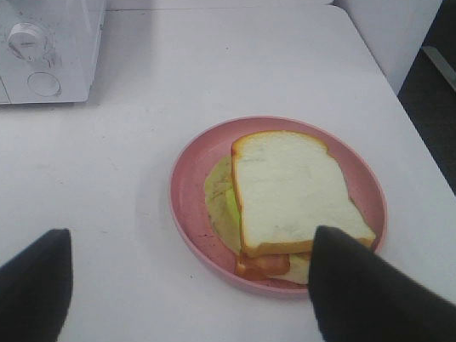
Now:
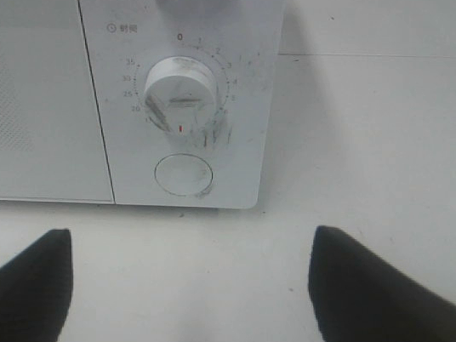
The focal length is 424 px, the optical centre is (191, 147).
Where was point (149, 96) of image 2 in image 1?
[10, 42]
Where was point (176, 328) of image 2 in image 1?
[42, 156]
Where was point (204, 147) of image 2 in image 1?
[50, 68]
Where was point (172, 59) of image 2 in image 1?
[19, 24]
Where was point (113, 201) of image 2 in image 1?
[10, 102]
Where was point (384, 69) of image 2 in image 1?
[198, 17]
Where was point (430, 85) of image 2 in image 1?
[222, 27]
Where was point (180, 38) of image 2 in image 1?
[21, 14]
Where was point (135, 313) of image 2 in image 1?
[22, 152]
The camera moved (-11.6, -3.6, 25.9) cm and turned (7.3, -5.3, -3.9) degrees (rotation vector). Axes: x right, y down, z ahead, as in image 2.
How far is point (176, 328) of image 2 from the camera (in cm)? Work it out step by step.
Same point in image 1: (42, 156)
Lens distortion: small
Corrected for the turn = (42, 156) rotated by (-7.3, 5.3, 3.9) degrees = (82, 201)
Shift in y = 201 − 328 = -127 px
Pixels from centre = 201 − 147 = 54 px
Depth = (focal length × move down − pixels from centre × move ahead) ÷ shift = (424 × (-3.6) − 54 × 25.9) ÷ (-127) = (-1526.4 − 1398.6) ÷ (-127) = -2925 ÷ (-127) = 23.0 cm
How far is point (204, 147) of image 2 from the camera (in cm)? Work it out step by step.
Same point in image 1: (50, 68)
Lens distortion: small
Corrected for the turn = (50, 68) rotated by (-7.3, 5.3, 3.9) degrees = (98, 116)
Shift in x = 98 − 204 = -106 px
Pixels from centre = 98 − 191 = -93 px
Depth = (focal length × move right − pixels from centre × move ahead) ÷ shift = (424 × (-11.6) − (-93) × 25.9) ÷ (-106) = (-4918.4 − (-2408.7)) ÷ (-106) = -2509.7 ÷ (-106) = 23.7 cm
